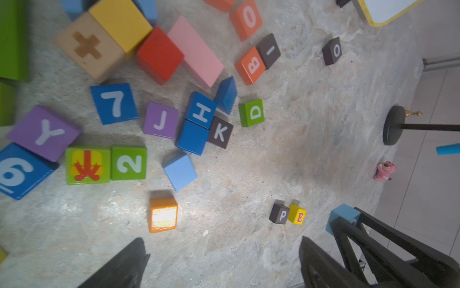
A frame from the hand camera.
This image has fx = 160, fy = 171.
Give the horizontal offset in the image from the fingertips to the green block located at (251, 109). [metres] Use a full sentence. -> With respect to the gripper tips, the lateral displacement of the green block located at (251, 109) is 0.036 metres to the right.
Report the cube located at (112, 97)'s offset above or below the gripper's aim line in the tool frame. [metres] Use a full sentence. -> The gripper's vertical error to the cube located at (112, 97), expressed in its own frame, is 0.065 metres up.
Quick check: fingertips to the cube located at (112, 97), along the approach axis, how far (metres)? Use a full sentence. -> Ignoring sideways offset, the cube located at (112, 97) is ahead of the fingertips along the approach axis by 0.077 metres.
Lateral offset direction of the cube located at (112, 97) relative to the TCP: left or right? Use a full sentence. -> The side of the gripper that the cube located at (112, 97) is on is the left.
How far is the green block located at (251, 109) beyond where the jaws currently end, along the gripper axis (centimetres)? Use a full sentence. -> The forward distance from the fingertips along the gripper's pointing direction to the green block located at (251, 109) is 14.7 centimetres.
